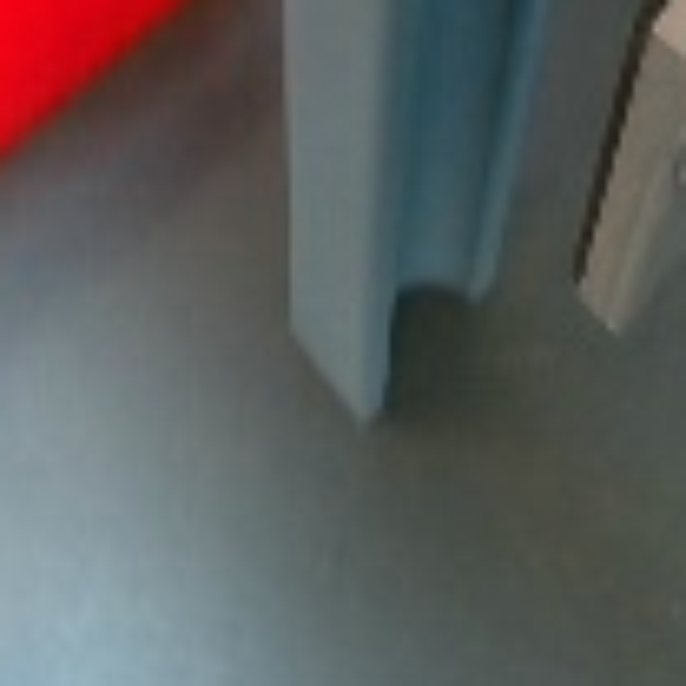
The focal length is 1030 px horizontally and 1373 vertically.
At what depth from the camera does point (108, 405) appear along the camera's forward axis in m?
0.20

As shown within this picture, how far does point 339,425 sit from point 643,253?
0.281 feet

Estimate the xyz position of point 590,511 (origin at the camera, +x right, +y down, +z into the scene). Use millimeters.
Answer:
(46, 23, 197)

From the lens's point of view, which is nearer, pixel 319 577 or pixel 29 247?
pixel 319 577

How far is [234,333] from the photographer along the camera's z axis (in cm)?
21.0

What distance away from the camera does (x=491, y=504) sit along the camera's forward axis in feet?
0.65

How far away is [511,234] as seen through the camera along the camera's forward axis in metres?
0.22

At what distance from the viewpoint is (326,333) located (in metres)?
0.20

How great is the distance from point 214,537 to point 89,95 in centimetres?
8.7

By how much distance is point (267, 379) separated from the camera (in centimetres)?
20.6

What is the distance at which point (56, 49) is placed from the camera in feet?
0.72

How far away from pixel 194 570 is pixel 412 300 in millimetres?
60

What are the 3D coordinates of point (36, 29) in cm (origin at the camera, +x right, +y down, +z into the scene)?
(-6.5, -5.0, 21.3)

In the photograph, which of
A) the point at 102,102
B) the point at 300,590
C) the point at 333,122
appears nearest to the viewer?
the point at 333,122

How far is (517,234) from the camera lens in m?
0.22

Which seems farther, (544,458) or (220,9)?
(220,9)

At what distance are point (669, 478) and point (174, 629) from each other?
0.10m

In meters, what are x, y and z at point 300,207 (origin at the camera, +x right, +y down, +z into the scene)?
(-0.007, -0.018, 0.177)

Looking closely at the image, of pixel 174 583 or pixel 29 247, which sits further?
pixel 29 247

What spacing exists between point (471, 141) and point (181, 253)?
2.66 inches

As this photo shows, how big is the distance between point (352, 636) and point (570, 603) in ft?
0.13

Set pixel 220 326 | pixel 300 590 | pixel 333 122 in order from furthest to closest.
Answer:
pixel 220 326, pixel 300 590, pixel 333 122

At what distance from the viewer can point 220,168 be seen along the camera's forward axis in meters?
0.23
